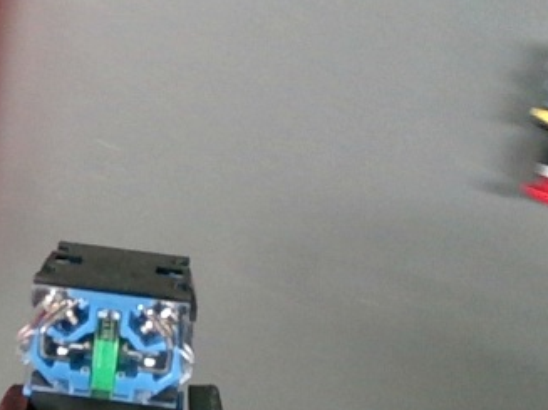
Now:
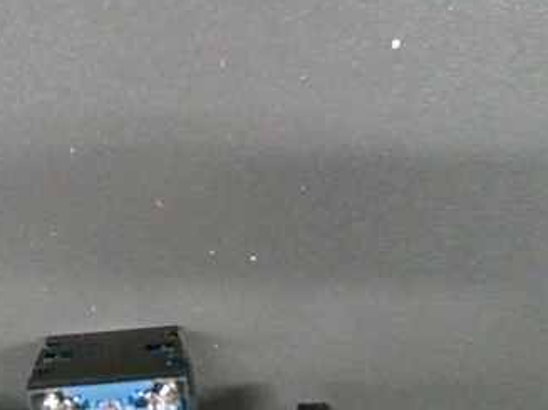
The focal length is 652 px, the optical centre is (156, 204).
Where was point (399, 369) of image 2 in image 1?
out of view
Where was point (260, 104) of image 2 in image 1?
out of view
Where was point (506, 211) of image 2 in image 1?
out of view
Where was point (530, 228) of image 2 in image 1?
out of view
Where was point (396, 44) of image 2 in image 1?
out of view
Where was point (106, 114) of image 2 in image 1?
out of view
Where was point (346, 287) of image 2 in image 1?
out of view
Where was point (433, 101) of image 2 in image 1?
out of view
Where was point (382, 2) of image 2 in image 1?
out of view
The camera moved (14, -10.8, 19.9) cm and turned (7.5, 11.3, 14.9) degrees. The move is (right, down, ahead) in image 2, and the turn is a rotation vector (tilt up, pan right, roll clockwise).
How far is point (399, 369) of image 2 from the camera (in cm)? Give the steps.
Same point in image 1: out of view, so can't triangulate
Estimated depth ≈ 16.4 cm
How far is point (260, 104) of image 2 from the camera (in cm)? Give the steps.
Same point in image 1: out of view, so can't triangulate
Estimated depth ≈ 15.1 cm
